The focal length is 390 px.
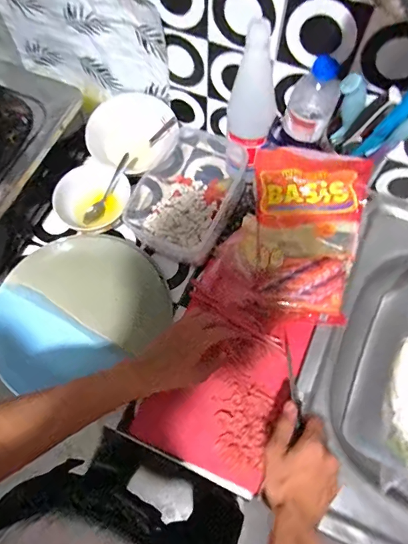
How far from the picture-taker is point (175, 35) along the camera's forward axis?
55.4cm

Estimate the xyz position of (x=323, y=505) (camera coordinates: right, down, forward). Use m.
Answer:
(0.125, 0.245, 0.405)

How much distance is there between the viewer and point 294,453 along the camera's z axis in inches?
16.40

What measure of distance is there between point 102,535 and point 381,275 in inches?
21.00

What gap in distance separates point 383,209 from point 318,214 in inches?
7.05

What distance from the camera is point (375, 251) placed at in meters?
0.621

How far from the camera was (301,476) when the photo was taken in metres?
0.402

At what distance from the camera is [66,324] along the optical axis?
0.589 m

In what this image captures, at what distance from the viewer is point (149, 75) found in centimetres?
63.5

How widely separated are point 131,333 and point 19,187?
0.865ft

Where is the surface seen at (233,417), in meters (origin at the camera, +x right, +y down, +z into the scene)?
(0.040, 0.195, 0.520)

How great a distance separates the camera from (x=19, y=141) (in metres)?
0.565

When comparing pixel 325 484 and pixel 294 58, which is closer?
pixel 325 484

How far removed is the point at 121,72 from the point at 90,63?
64mm

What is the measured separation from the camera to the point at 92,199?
0.627 metres

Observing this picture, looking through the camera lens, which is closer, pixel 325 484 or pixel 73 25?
pixel 325 484

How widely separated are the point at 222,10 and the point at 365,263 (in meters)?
0.415

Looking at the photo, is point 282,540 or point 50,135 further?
point 50,135

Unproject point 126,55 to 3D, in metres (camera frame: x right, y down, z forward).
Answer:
(-0.124, -0.347, 0.617)

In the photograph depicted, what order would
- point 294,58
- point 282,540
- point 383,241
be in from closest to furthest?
point 282,540
point 294,58
point 383,241

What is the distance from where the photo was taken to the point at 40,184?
23.44 inches

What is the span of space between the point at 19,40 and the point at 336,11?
55.4cm

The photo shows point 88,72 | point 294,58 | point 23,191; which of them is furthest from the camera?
point 88,72
